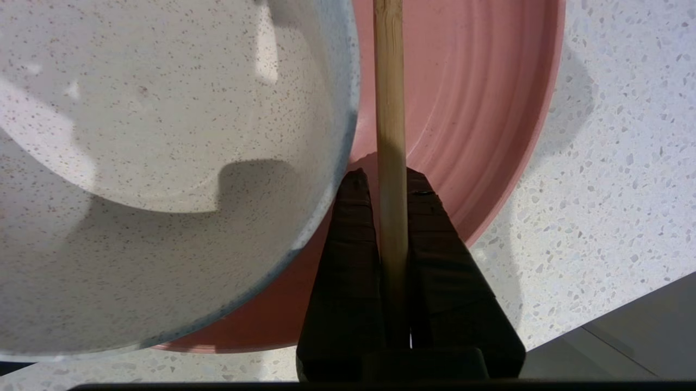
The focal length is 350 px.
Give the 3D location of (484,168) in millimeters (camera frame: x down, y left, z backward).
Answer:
(-12, -52, -133)

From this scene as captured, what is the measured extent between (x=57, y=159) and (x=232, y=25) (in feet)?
0.239

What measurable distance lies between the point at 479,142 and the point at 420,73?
3.6 centimetres

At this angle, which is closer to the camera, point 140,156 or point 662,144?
point 140,156

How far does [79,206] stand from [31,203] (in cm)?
1.2

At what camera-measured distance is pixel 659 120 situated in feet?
0.581

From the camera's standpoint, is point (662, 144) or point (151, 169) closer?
point (151, 169)

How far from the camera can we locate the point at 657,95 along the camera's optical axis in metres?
0.173

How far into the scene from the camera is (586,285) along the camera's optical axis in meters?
0.195

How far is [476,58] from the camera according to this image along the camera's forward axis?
13.4cm

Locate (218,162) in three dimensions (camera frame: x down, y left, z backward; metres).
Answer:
(-0.014, 0.047, -0.128)

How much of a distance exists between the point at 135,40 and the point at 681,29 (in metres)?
0.237

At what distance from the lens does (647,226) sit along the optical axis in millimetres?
193

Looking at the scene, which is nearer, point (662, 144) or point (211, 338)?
point (211, 338)

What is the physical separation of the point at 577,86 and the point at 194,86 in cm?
16.8

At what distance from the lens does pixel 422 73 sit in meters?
0.139

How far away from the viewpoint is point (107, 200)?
12.3 centimetres

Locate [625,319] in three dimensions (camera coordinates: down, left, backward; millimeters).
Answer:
(175, -405, -503)

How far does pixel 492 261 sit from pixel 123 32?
0.180m

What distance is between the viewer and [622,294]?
0.654 feet

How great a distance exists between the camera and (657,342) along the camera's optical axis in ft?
1.532
